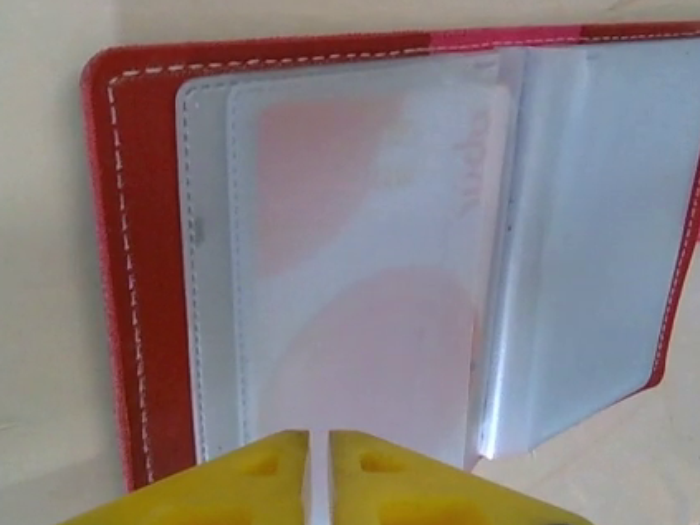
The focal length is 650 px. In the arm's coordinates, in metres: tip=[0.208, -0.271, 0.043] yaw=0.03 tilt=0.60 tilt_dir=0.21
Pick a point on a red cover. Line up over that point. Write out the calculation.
Red cover: pixel (133, 81)
Where the gripper would land: (259, 403)
Gap right in the image ≈ -0.014 m
Gap up in the image ≈ 0.053 m
Image right, in the arm's axes = (cos(yaw), sin(yaw)) = (cos(0.03), sin(0.03)) = (1.000, 0.030)
Image up, in the arm's axes = (-sin(yaw), cos(yaw)) = (-0.030, 1.000)
Move = gap right × image right + gap up × image up = -0.014 × (1.000, 0.030) + 0.053 × (-0.030, 1.000) = (-0.016, 0.053) m
Goal = tip + move = (0.208, -0.271) + (-0.016, 0.053) = (0.192, -0.218) m
Distance to move = √((-0.016)² + 0.053²) = 0.055 m
Lined up before moving (within 0.02 m)? 0.055 ≥ 0.02, so no
